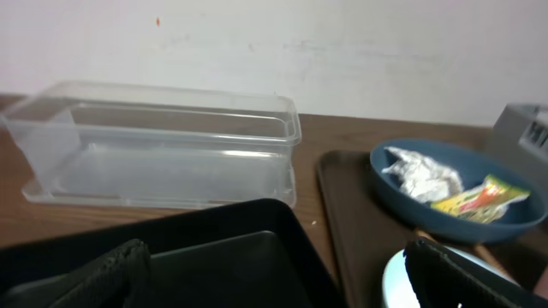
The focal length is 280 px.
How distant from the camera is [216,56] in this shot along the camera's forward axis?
54.6 centimetres

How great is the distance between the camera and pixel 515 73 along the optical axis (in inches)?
22.92

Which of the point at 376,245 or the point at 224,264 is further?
the point at 376,245

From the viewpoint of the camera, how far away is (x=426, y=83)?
588mm

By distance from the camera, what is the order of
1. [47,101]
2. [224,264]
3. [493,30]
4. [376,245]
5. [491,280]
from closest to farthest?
[491,280], [224,264], [376,245], [47,101], [493,30]

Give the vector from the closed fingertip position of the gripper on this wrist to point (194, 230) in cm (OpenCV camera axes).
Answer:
(-8.2, 4.3, 18.7)

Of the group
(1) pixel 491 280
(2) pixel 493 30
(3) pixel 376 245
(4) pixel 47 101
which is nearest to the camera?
(1) pixel 491 280

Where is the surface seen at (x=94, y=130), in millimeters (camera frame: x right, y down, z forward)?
(-183, -24, 277)

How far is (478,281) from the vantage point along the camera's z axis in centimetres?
6.4

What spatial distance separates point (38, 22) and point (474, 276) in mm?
702

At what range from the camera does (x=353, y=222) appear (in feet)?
1.111

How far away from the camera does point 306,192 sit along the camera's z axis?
0.385 meters

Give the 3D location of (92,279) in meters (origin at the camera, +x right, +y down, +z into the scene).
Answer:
(-0.047, 0.032, 0.069)

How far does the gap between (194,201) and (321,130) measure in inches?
12.09

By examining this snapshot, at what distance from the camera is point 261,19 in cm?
51.6

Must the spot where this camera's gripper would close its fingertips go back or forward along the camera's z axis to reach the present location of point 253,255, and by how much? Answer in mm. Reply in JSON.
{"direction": "forward", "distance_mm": 191}

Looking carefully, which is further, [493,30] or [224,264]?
[493,30]

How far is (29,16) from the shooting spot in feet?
1.628

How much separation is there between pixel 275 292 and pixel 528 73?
2.288 ft

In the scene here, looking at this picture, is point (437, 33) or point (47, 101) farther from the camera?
point (437, 33)

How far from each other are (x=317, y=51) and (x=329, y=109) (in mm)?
129

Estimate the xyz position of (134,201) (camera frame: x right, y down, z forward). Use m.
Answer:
(-0.170, 0.056, 0.333)

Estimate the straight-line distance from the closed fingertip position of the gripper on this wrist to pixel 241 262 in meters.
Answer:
0.200

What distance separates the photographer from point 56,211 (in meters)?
0.315

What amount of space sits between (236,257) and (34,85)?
1.926 ft

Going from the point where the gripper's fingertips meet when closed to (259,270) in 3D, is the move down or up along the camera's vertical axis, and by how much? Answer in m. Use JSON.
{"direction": "down", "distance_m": 0.080}

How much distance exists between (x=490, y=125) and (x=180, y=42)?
2.342ft
